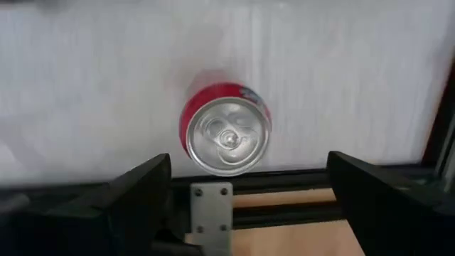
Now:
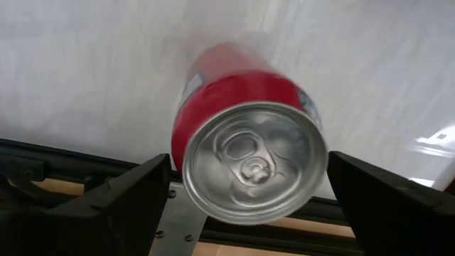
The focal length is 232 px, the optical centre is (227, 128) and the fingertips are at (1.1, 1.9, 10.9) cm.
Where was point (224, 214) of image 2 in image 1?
[221, 173]
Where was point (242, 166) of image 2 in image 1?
[220, 138]
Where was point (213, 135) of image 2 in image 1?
[199, 125]
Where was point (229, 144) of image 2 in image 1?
[209, 127]
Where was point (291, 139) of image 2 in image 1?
[245, 116]
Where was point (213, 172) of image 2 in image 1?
[207, 147]
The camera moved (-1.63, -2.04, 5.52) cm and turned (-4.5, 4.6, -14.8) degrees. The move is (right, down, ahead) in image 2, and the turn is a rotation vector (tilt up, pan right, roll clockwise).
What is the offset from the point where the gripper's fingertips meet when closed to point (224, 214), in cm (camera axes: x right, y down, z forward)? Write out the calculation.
Same point in image 1: (221, 173)
Lens distortion: small
Corrected for the turn = (221, 173) rotated by (4.5, -4.6, 14.8) degrees = (194, 149)
Parallax in y = 149 - 214 = -65 px
Pixels from centre = 149 - 128 = 21 px
Depth = (focal length × move down - pixels from centre × move ahead) / parallax = (232 × (-2.04) - 21 × 5.52) / (-65) = (-473.28 - 115.92) / (-65) = -589.2 / (-65) = 9.1 cm
Right of the camera = (x - centre x) × depth / focal length = (224 - 227) × 9.1 / 232 = -0.1 cm
Down from the camera = (y - centre y) × depth / focal length = (214 - 128) × 9.1 / 232 = 3.4 cm
Offset = (right, down, depth) - fingertips = (-0.1, 3.4, 9.1) - (1.1, 1.9, 10.9) = (-1.2, 1.5, -1.8) cm
Between the fingers? yes
